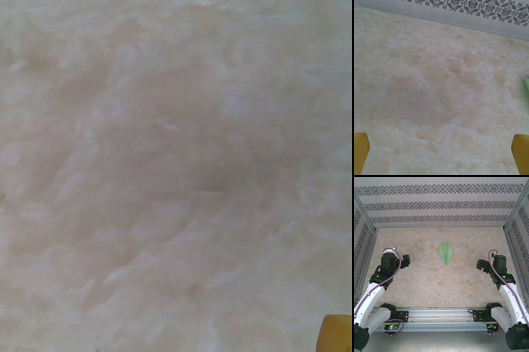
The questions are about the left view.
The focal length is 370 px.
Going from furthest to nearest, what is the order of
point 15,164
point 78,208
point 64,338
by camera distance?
point 15,164 → point 78,208 → point 64,338

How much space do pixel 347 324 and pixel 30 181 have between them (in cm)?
25.2

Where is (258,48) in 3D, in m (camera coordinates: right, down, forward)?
(0.063, -0.100, 0.301)

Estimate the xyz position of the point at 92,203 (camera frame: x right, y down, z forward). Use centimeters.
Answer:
(-6.3, 2.1, 26.8)

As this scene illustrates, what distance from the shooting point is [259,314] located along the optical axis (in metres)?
0.23

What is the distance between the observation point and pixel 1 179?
287 mm

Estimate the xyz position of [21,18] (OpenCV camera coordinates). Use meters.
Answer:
(-0.152, -0.155, 0.353)

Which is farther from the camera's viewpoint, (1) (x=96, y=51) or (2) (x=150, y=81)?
(1) (x=96, y=51)

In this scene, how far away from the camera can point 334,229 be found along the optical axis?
0.24 metres

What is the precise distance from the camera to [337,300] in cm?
22.4

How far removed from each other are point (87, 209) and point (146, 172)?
0.168ft

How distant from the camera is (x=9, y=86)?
0.32 metres

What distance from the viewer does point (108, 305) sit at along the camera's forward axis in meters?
0.24

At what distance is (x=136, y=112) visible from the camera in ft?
0.96

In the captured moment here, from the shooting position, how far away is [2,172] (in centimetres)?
29.0

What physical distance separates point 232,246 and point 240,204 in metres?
0.03

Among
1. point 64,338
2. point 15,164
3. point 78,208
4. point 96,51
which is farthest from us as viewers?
point 96,51

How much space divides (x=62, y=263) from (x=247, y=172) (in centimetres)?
14.6

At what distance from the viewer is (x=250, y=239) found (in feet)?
0.80

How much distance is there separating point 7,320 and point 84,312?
5.8 cm

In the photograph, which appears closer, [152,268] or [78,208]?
[152,268]

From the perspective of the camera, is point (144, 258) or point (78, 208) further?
point (78, 208)

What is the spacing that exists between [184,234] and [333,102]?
141mm
